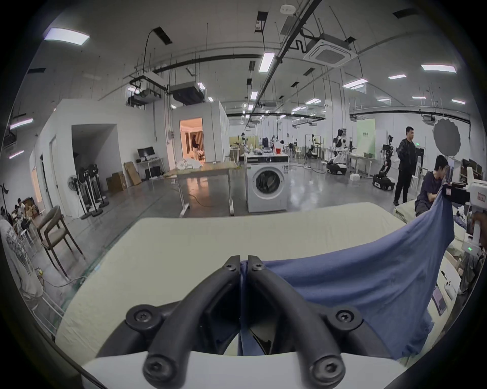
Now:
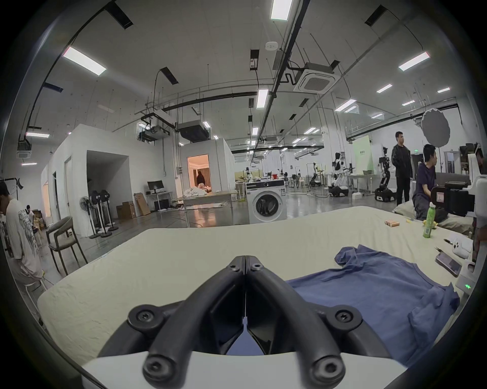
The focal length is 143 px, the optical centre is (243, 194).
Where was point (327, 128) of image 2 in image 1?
[331, 101]
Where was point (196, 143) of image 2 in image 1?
[189, 106]
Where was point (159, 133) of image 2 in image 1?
[150, 96]
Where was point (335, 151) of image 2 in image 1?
[337, 127]
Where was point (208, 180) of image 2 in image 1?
[201, 144]
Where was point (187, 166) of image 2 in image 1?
[179, 130]
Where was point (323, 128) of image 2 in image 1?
[327, 101]
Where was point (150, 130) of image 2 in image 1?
[140, 94]
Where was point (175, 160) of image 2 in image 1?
[167, 125]
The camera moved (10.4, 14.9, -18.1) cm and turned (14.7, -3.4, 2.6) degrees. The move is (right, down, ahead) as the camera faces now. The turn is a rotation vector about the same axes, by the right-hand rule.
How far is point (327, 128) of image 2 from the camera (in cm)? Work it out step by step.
In image 1: (331, 101)
Lens distortion: too large to triangulate
Depth: about 588.6 cm
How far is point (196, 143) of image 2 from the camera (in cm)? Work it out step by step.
In image 1: (189, 106)
Lens distortion: too large to triangulate
Depth: about 679.4 cm
